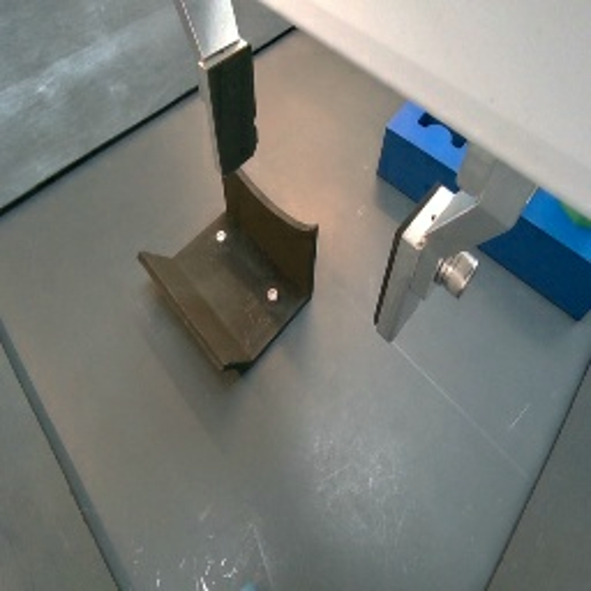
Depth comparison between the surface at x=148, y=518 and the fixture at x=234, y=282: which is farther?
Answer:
The fixture at x=234, y=282, it's more distant.
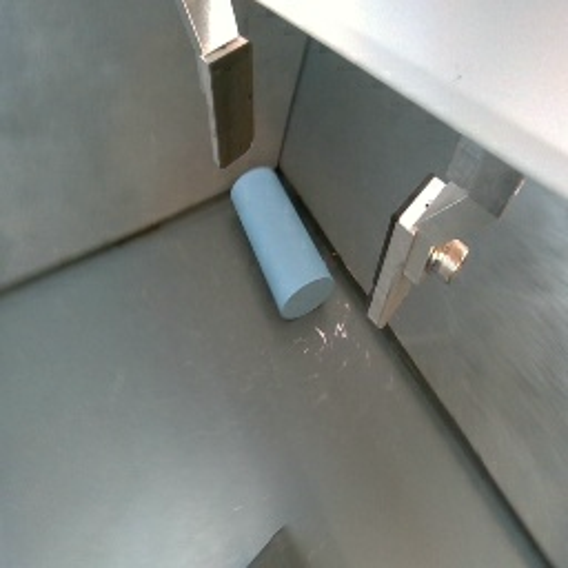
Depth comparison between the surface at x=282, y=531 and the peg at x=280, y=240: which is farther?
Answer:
The peg at x=280, y=240, it's more distant.
